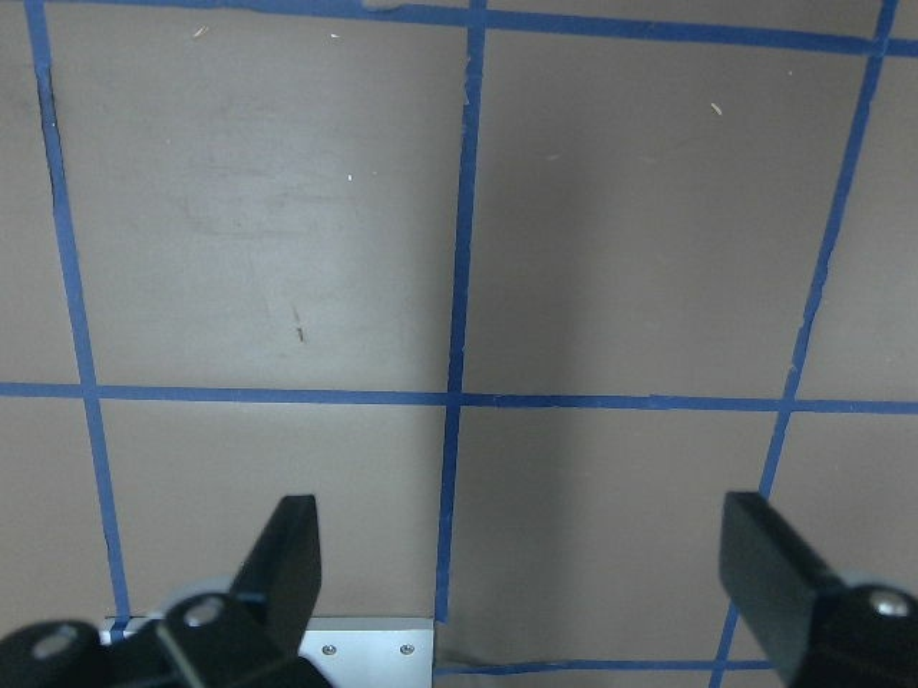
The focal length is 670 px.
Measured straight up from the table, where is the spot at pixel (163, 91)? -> The spot at pixel (163, 91) is 0.0 centimeters above the table.
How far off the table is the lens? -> The lens's height over the table is 41.7 centimeters.
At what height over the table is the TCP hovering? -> The tool tip's height over the table is 28.5 centimeters.
